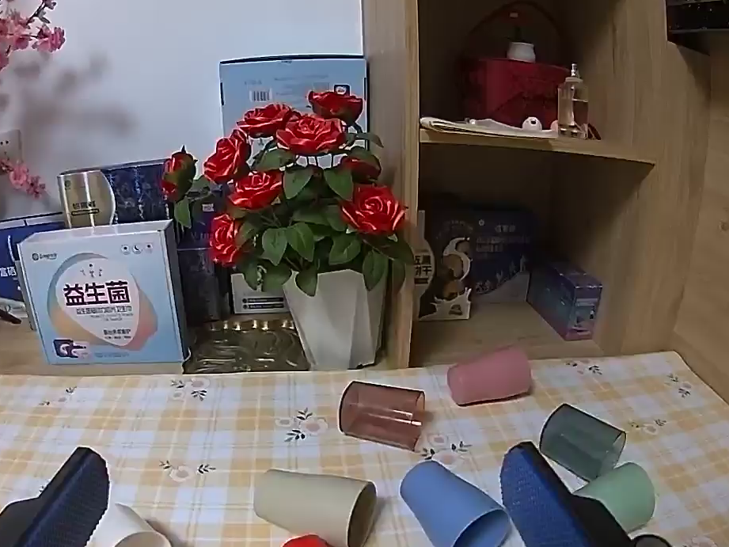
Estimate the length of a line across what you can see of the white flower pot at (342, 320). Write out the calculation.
True span ≈ 13.5 cm
Edges: (295, 325), (382, 315)
Span in pixels = √((382 − 295)² + (325 − 315)²) = 88 px
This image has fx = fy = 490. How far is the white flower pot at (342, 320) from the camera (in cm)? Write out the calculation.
Distance from the camera = focal length × true span / span in pixels = 490 × 13.5 / 88 = 75.2 cm
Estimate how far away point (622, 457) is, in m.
0.50
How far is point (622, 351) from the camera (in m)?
0.74
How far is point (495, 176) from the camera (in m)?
0.96
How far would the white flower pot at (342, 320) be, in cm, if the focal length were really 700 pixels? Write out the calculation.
Distance from the camera = focal length × true span / span in pixels = 700 × 13.5 / 88 = 107.4 cm
